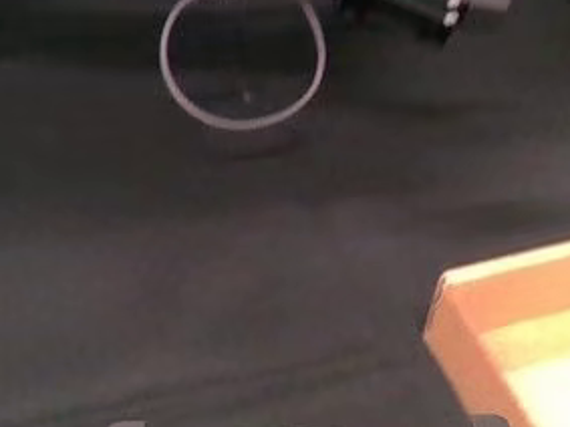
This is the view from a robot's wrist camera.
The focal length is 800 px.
1. Compute the depth of point [419, 297] in camera coordinates.
A: 197 mm B: 354 mm C: 637 mm D: 1144 mm
B: 354 mm
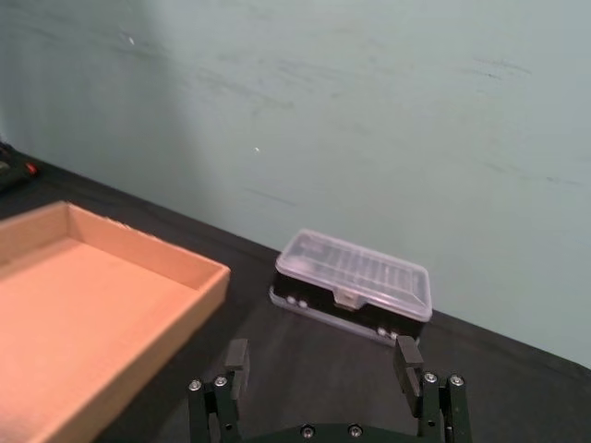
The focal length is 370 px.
2. Compute the depth of point [498, 223] in camera coordinates.
A: 964 mm B: 615 mm
B: 615 mm
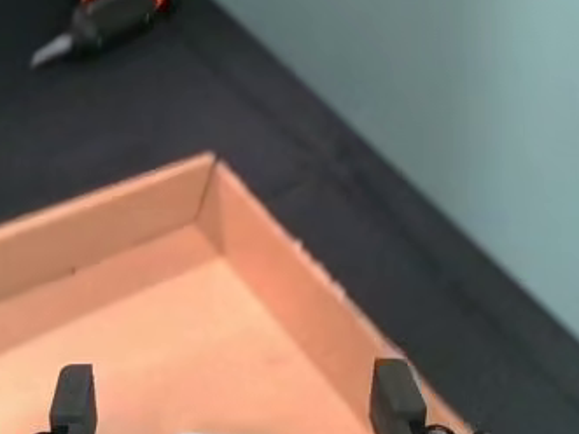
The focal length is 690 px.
3. Compute the depth of point [574, 195] in camera coordinates.
A: 638 mm B: 369 mm C: 213 mm D: 123 mm
A: 638 mm
